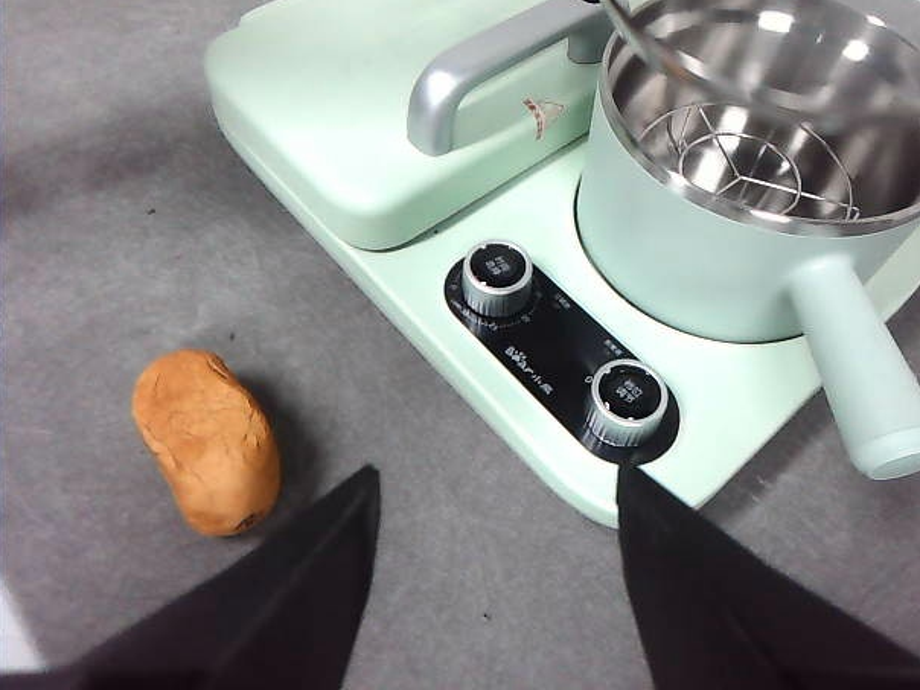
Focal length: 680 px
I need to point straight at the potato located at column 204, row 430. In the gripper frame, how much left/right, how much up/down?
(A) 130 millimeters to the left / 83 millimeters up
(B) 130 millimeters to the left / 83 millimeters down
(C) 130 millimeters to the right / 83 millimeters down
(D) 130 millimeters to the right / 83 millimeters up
(B) 130 millimeters to the left / 83 millimeters down

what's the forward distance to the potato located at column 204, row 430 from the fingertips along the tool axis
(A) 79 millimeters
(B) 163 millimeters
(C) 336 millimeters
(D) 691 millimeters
(B) 163 millimeters

